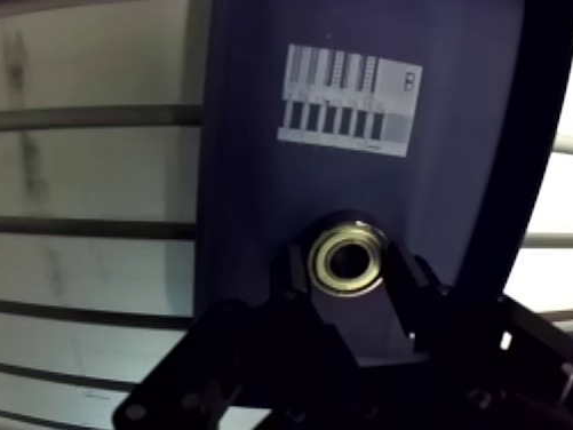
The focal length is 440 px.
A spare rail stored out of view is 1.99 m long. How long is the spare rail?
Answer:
1.99 m
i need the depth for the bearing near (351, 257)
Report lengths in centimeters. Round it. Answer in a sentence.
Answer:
The photo places the bearing near (351, 257) at a depth of 18 cm.
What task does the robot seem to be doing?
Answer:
It seems to be picking up or placing a metal ring at a dark blue bin.
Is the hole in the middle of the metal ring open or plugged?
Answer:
It looks open.
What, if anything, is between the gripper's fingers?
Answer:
A shiny round metal ring, which looks like a bearing, is between the fingers.
